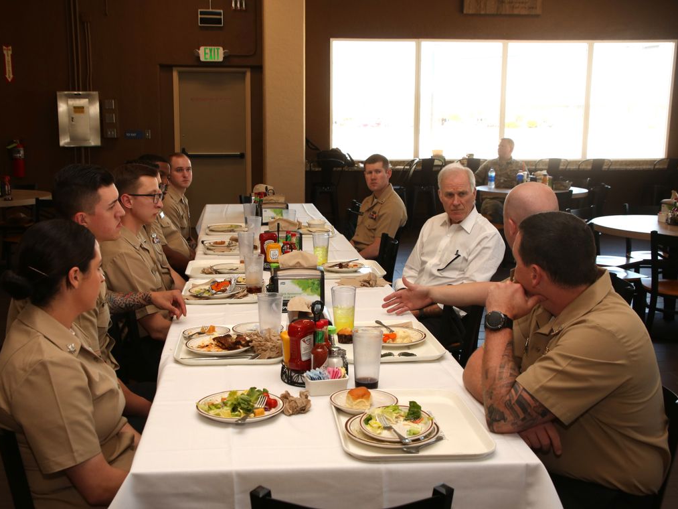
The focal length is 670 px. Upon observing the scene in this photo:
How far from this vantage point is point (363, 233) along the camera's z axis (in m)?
5.17

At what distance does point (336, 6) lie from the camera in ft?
34.4

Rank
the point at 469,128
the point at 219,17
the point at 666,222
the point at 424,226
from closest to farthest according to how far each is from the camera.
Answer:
1. the point at 424,226
2. the point at 666,222
3. the point at 219,17
4. the point at 469,128

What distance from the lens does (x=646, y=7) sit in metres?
11.0

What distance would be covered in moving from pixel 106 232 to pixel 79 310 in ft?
2.74

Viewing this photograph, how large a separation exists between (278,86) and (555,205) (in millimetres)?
6934

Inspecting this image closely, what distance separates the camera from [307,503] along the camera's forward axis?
1.44 meters

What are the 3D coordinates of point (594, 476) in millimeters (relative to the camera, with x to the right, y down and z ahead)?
(657, 570, 1725)

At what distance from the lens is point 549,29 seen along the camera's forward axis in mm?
10893

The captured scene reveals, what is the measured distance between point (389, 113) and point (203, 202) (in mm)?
3387

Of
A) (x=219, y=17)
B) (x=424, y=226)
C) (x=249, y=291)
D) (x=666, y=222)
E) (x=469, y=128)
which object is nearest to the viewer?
(x=249, y=291)

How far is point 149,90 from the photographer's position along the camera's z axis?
9.49 metres

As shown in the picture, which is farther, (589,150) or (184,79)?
(589,150)

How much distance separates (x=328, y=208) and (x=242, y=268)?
23.8 feet

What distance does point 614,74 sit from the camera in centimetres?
1125

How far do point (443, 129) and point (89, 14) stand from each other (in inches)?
223

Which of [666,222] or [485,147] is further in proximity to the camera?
[485,147]

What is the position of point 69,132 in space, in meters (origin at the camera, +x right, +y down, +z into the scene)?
(-3.75, -1.70, 9.28)

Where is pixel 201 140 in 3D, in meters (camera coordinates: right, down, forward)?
(-2.01, -1.66, 9.79)

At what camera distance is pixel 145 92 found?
374 inches

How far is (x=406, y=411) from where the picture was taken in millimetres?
1640

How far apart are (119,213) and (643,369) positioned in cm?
191

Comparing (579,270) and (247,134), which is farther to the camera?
(247,134)
